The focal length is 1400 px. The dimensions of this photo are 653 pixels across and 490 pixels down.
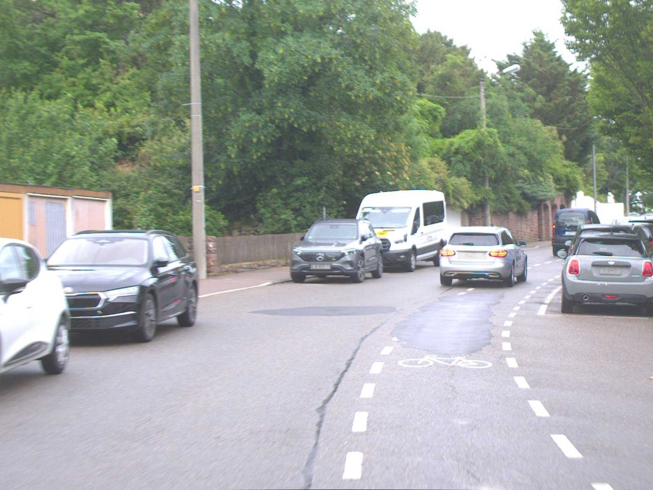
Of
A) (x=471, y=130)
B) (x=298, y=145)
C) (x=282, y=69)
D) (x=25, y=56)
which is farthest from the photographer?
(x=471, y=130)

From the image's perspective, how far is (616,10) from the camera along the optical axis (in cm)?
2685

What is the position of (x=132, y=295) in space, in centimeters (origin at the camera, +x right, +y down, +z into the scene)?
(-253, 65, 1827)

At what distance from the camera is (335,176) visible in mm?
48576

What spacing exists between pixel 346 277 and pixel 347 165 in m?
15.3

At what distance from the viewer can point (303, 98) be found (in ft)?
154

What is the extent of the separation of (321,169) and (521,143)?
91.7 ft

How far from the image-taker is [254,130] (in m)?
46.6

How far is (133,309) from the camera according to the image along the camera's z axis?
18.2 metres

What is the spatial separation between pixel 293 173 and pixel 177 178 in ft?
22.0

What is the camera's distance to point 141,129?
56.7m

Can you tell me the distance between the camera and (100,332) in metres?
18.0

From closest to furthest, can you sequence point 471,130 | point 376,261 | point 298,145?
point 376,261
point 298,145
point 471,130

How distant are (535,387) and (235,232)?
34236 millimetres

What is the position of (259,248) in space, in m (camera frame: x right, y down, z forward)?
(-2.03, 0.12, 42.20)

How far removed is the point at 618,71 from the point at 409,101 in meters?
18.8

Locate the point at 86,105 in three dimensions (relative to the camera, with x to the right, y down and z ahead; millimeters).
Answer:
(-8725, -5030, 50983)

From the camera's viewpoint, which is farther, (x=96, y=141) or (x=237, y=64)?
(x=96, y=141)

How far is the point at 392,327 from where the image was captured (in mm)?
22447

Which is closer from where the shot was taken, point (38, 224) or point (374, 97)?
point (38, 224)

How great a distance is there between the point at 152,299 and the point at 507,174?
180ft

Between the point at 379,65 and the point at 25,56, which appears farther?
the point at 25,56

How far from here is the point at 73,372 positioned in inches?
584
